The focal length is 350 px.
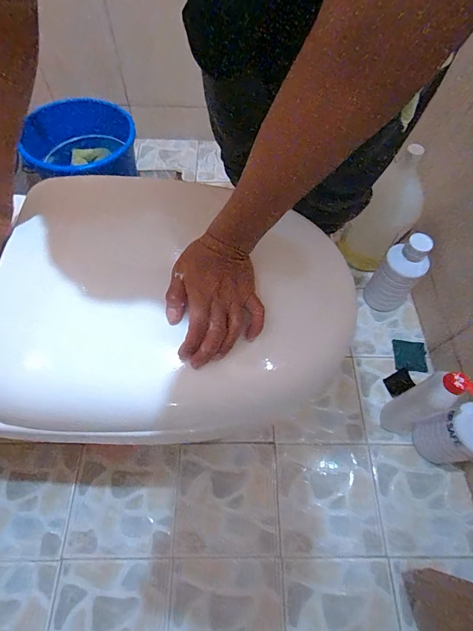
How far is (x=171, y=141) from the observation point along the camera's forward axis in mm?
1106

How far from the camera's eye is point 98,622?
572 millimetres

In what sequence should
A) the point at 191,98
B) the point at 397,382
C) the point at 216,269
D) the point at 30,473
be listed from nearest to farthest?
the point at 216,269 < the point at 30,473 < the point at 397,382 < the point at 191,98

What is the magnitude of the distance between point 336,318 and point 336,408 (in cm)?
20.1

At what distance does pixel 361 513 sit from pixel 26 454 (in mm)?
651

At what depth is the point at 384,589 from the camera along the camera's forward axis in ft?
1.965

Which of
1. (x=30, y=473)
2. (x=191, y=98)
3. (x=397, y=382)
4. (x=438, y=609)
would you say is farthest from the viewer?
(x=191, y=98)

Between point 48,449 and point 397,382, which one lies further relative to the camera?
point 397,382

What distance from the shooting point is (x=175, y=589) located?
59.8 centimetres

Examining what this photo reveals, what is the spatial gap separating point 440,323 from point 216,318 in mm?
675

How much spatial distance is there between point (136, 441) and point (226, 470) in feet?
1.130

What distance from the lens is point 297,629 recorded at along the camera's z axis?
0.573m

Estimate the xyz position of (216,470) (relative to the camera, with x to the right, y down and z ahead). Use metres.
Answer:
(-0.039, 0.307, 0.685)

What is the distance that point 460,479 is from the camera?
2.178 feet

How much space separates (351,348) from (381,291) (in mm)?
156

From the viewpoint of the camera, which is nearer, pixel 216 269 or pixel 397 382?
pixel 216 269

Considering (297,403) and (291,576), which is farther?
(297,403)

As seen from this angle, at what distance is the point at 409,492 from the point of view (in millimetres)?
655

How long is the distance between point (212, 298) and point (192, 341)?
0.045 m

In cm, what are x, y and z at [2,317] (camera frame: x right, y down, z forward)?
(-24.4, 0.2, 36.2)

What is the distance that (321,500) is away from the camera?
662 millimetres

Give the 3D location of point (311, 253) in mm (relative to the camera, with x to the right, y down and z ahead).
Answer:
(184, -154, 856)

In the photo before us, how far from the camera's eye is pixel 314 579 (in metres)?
0.606
